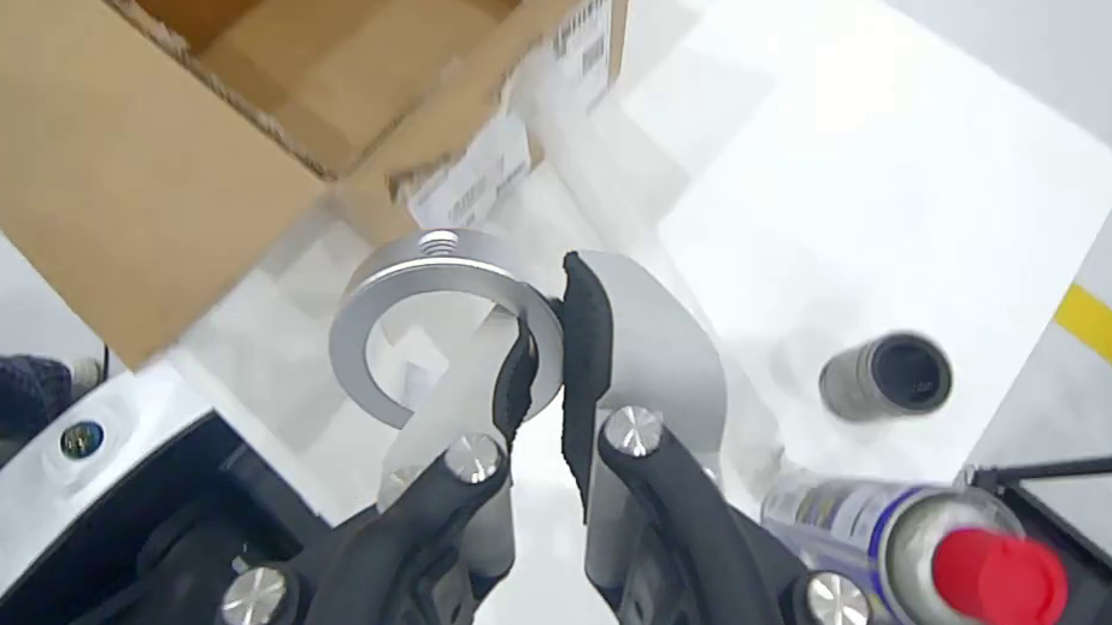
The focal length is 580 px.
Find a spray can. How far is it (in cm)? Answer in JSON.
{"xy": [952, 564], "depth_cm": 20.7}
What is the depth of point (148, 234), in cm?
26.6
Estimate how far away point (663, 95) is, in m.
0.465
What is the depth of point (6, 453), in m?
0.858
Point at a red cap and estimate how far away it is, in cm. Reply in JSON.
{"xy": [1005, 582], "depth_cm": 19.0}
